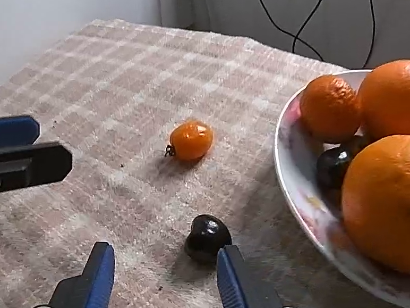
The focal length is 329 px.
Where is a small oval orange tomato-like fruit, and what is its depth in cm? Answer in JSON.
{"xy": [191, 140], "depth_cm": 20.7}
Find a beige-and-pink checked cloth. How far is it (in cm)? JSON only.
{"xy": [106, 83], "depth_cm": 30.5}
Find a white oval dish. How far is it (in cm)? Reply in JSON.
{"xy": [287, 152], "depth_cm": 16.7}
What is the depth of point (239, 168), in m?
0.207
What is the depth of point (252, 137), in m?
0.223
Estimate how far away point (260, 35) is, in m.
0.574
